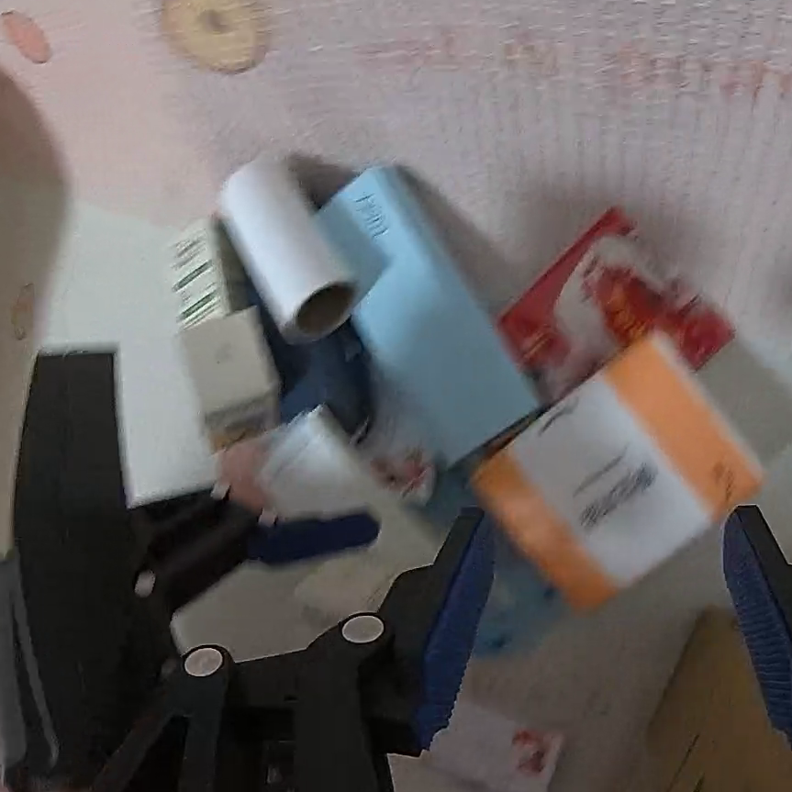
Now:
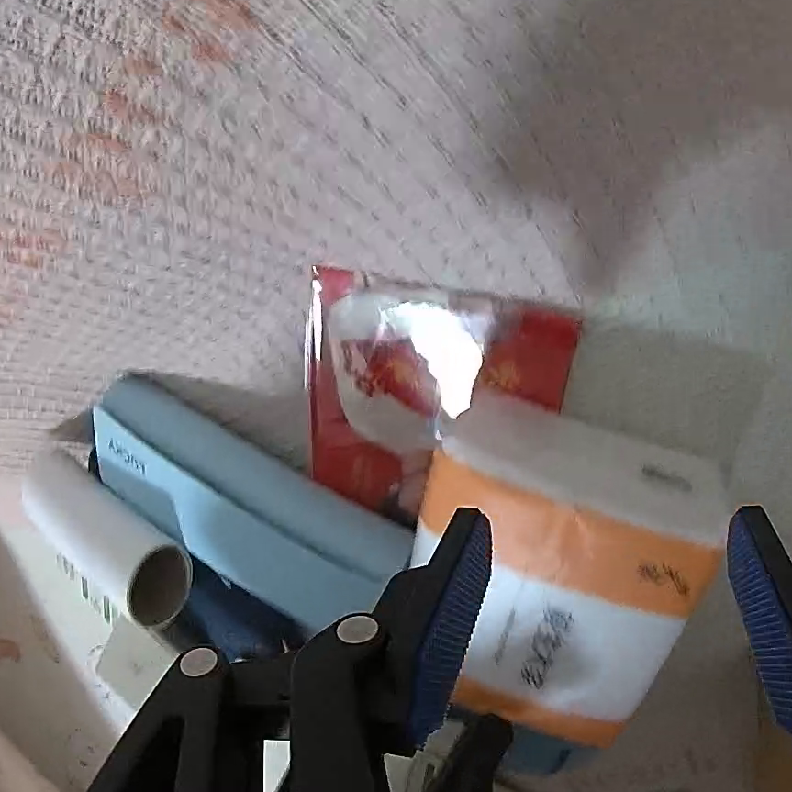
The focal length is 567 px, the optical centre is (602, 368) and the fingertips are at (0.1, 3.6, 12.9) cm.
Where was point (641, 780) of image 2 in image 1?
[538, 701]
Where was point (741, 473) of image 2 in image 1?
[768, 472]
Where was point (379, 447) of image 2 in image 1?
[561, 336]
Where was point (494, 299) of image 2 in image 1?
[697, 294]
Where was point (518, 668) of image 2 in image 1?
[587, 505]
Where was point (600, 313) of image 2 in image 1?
[745, 338]
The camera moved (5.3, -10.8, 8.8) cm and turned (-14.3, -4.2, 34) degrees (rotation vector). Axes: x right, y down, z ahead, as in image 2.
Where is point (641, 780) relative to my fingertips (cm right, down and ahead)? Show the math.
Match in image 1: (538, 701)
Lens distortion: too large to triangulate
Estimated depth ~ 22.6 cm
Right of the camera ~ 1.9 cm
Down from the camera ~ 20.4 cm
Offset = (right, down, depth) - fingertips = (1.9, 20.4, 22.6) - (0.1, 3.6, 12.9) = (1.8, 16.8, 9.7) cm
Would the fingertips close on that exact spot? no
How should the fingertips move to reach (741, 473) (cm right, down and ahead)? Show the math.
Match in image 1: (768, 472)
Lens distortion: small
Without the rotation = (768, 472) rotated by (14.3, 4.2, -34) degrees = (803, 212)
Shift in y = 212 - 473 = -261 px
Pixels from centre = 212 - 368 = -156 px
Depth = (focal length * move down - pixels from centre * move ahead) / shift = (567 * (-10.8) - (-156) * 8.8) / (-261) = (-6123.6 - (-1372.8)) / (-261) = -4750.8 / (-261) = 18.2 cm
Right of the camera ~ 4.6 cm
Down from the camera ~ 3.5 cm
Offset = (right, down, depth) - fingertips = (4.6, 3.5, 18.2) - (0.1, 3.6, 12.9) = (4.5, -0.1, 5.3) cm
Would the fingertips close on that exact spot? no
